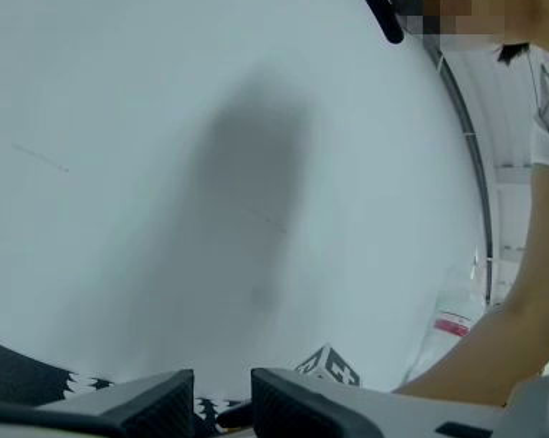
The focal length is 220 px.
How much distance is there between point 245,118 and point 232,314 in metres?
0.372

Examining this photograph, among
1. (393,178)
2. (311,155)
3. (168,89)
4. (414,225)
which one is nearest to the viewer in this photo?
(168,89)

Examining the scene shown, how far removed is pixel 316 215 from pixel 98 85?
0.480 m

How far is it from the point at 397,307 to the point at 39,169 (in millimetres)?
1065

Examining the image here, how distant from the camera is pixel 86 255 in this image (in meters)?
0.235

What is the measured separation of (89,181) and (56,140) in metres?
0.083

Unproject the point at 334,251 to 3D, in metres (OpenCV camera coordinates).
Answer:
(0.148, 0.075, 0.535)

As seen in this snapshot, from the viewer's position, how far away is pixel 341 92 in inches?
23.60

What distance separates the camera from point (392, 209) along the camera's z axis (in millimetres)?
725

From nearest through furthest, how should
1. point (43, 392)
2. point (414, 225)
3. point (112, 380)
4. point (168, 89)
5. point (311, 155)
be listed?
point (43, 392), point (112, 380), point (168, 89), point (311, 155), point (414, 225)

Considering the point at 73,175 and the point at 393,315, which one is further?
the point at 393,315

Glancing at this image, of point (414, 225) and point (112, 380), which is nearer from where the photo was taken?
point (112, 380)

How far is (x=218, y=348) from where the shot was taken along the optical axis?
1.113 ft

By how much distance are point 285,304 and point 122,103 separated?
476mm

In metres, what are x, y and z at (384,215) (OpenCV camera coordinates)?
(0.349, -0.020, 0.691)

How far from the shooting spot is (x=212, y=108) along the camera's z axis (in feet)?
1.221

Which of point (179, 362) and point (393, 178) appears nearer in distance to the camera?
point (179, 362)

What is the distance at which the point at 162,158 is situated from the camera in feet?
1.033

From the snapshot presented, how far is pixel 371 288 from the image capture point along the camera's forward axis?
64.1 centimetres

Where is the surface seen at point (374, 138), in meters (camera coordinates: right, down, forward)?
(0.315, -0.256, 0.681)

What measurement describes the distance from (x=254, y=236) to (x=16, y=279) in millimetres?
404

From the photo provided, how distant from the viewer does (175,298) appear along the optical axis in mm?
309

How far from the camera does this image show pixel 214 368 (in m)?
0.329
